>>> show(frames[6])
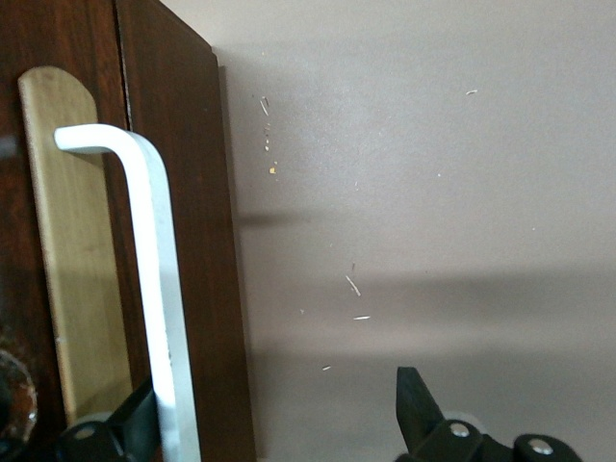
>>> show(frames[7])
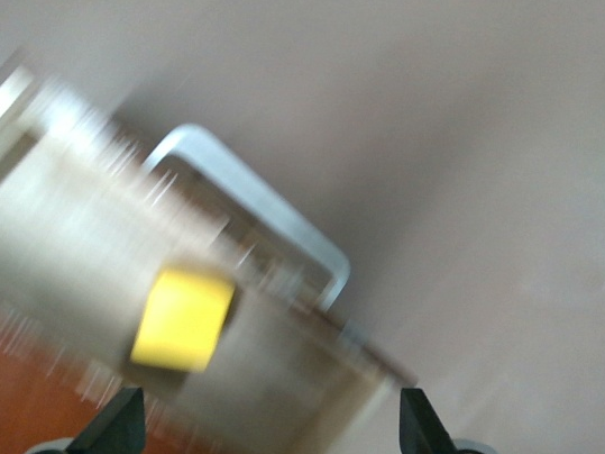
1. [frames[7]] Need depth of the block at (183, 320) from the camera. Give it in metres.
Approx. 0.303 metres.
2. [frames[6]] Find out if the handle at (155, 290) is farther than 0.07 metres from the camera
Yes.
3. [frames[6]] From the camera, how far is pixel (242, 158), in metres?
Approx. 0.273 metres.
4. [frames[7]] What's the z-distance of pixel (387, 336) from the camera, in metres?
Approx. 0.518 metres.
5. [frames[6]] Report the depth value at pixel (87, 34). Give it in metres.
Approx. 0.142 metres.
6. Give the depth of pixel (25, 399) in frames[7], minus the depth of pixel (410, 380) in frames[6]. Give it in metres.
0.094 metres.
